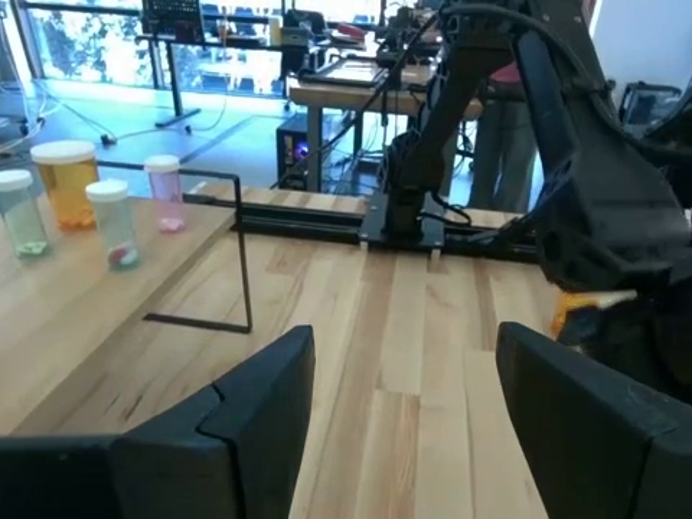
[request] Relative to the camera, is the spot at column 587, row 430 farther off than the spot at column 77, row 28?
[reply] No.
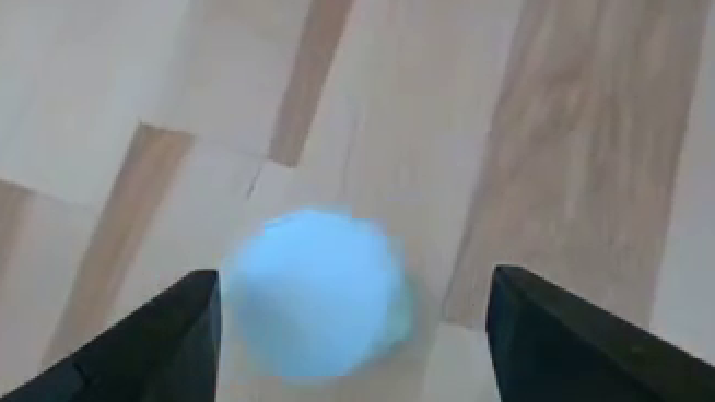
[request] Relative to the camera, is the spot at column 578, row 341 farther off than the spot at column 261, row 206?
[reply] No.
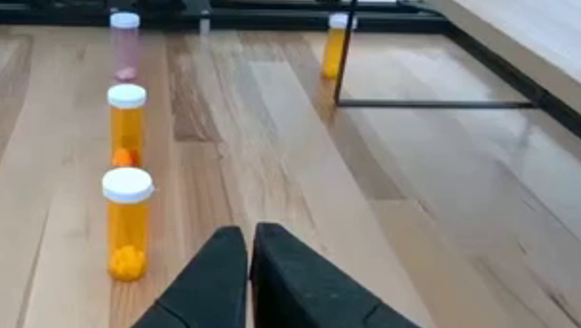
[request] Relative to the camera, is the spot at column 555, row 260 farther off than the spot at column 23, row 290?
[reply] Yes.
